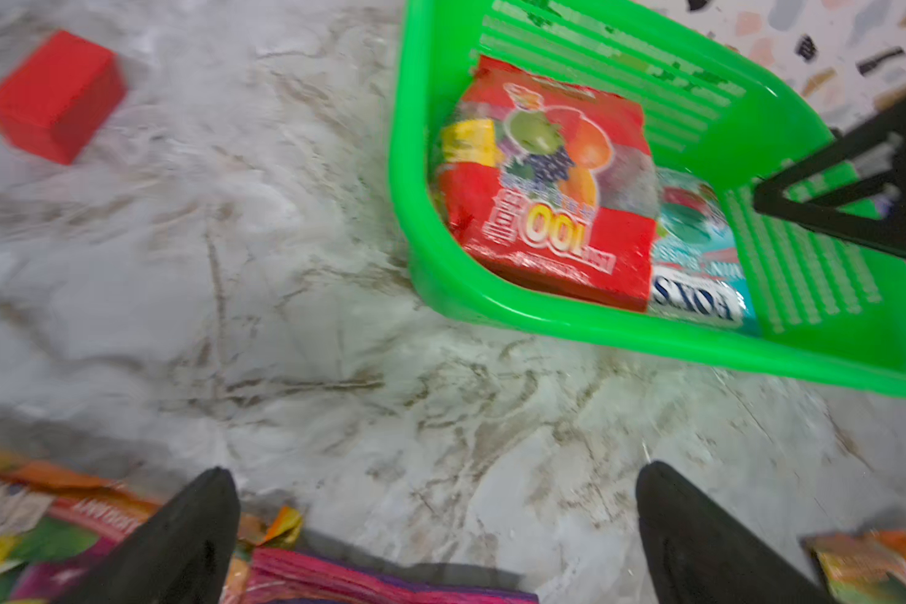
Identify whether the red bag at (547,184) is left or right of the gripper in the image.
It's right for the red bag.
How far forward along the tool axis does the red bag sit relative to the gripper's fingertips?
Approximately 172 mm.
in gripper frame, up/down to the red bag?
11 mm up in the wrist view.
